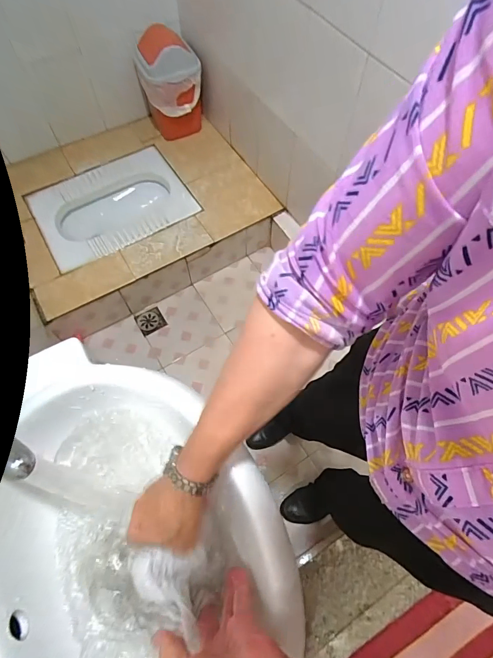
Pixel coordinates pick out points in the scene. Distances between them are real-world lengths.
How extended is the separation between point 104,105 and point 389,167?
1.726 m

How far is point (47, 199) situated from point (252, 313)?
1314 mm

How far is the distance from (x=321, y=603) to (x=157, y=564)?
0.627 metres

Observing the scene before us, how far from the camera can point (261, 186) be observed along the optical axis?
132.5cm

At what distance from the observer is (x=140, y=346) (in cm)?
122.3

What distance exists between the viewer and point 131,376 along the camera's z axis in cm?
41.3

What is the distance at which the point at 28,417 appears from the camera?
39.1cm

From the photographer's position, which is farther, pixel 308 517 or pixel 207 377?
pixel 207 377

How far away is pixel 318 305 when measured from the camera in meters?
0.226

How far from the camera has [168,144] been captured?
4.499ft

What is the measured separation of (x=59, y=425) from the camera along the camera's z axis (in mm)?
411

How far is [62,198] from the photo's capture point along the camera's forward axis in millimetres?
1285

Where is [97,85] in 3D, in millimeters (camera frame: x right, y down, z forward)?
(-591, -963, 1407)

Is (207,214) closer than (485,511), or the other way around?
(485,511)

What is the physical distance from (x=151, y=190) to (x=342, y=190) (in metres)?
1.364

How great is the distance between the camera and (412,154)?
157mm

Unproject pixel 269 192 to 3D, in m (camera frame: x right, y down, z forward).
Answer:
(0.084, -0.505, 1.318)

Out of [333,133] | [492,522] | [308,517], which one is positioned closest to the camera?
[492,522]

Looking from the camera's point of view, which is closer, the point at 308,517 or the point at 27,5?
the point at 308,517

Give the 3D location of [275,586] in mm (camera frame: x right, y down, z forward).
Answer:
(26, 231, 319)

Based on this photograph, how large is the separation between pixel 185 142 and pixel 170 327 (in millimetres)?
720

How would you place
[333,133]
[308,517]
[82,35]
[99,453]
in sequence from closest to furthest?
[99,453]
[308,517]
[333,133]
[82,35]

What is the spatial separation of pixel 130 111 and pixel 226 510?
1.631m
